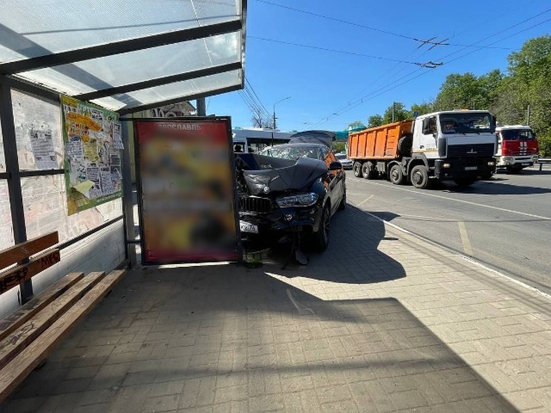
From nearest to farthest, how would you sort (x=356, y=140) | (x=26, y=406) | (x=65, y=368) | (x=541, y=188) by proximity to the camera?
(x=26, y=406), (x=65, y=368), (x=541, y=188), (x=356, y=140)

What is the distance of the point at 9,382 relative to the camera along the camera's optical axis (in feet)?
6.22

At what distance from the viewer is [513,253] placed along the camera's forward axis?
17.2 feet

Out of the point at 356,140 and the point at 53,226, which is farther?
the point at 356,140

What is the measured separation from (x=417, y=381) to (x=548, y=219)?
7311mm

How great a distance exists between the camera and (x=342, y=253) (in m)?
5.36

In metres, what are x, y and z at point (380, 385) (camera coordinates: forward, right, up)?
(2.30, 0.75, -1.28)

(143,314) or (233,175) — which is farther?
(233,175)

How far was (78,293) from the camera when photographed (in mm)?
3010

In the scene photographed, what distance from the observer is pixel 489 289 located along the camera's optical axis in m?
3.83

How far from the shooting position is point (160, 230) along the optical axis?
434 centimetres

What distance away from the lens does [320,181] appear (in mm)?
5270

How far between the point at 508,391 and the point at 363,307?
144cm

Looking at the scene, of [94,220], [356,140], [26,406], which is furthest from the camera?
[356,140]

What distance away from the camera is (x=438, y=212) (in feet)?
28.4

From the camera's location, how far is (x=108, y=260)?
4285 millimetres

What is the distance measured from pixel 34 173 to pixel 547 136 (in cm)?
3975

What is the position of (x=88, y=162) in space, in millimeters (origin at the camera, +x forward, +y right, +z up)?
(3695, -2145, 509)

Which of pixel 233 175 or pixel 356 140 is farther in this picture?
pixel 356 140

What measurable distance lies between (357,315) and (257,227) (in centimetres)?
192

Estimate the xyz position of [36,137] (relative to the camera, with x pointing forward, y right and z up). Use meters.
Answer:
(3.04, -2.26, 0.65)

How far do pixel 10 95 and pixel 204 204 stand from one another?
226 cm

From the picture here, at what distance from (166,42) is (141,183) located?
1768 millimetres
